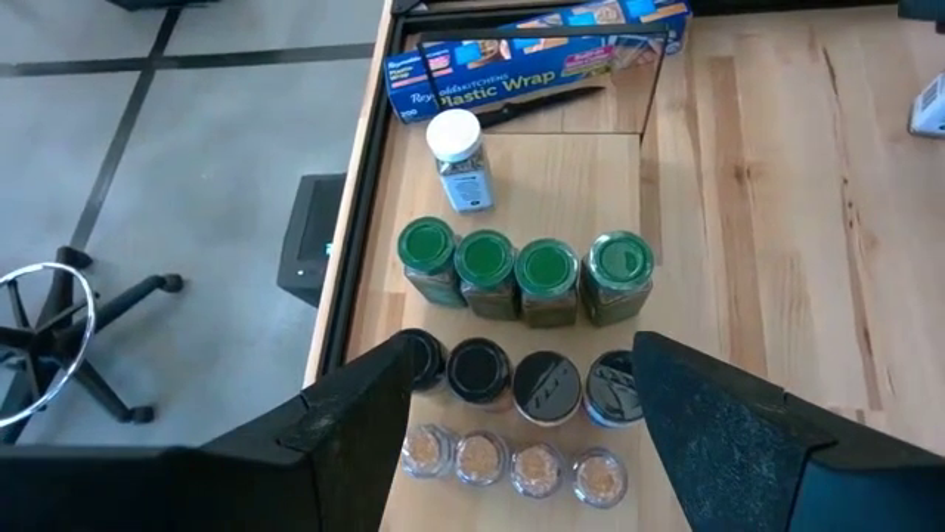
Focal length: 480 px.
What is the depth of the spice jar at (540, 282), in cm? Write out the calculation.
Physical size: about 4.0 cm
Opposite edges: (519, 282), (576, 282)
Size in the image = 576 - 519 = 57 px
Distance from the camera = focal length * physical size / size in the image = 480 * 4.0 / 57 = 33.7 cm
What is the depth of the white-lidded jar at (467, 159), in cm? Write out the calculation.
Physical size: about 4.0 cm
Opposite edges: (438, 165), (484, 156)
Size in the image = sqrt((484 - 438)^2 + (165 - 156)^2) = 47 px
Distance from the camera = focal length * physical size / size in the image = 480 * 4.0 / 47 = 40.9 cm
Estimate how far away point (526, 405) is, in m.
0.303
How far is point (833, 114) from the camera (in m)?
0.503
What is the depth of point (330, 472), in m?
0.062
